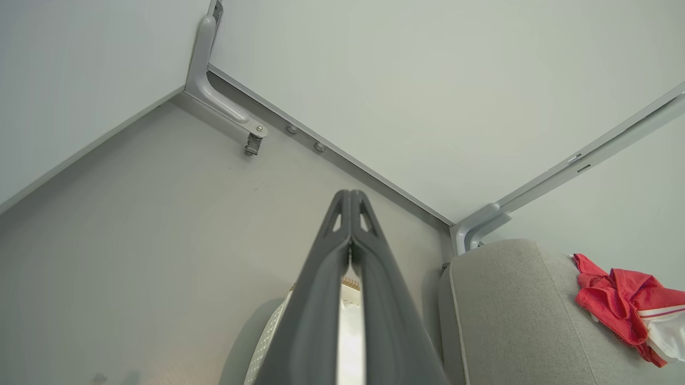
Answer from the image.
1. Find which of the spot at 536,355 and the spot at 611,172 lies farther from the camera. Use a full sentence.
In terms of distance to the camera, between the spot at 536,355 and the spot at 611,172 the larger belongs to the spot at 611,172.
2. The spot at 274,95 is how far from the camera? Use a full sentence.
By my estimate, the spot at 274,95 is 0.744 meters from the camera.
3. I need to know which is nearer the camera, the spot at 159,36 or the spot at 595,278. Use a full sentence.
Between the spot at 595,278 and the spot at 159,36, the nearer to the camera turns out to be the spot at 159,36.
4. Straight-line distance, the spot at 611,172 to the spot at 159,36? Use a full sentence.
Measured in 3D, the distance from the spot at 611,172 to the spot at 159,36 is 1.178 meters.
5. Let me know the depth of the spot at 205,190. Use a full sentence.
The distance between the lens and the spot at 205,190 is 0.590 meters.
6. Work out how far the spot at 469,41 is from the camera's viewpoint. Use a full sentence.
The range from the camera to the spot at 469,41 is 0.589 meters.
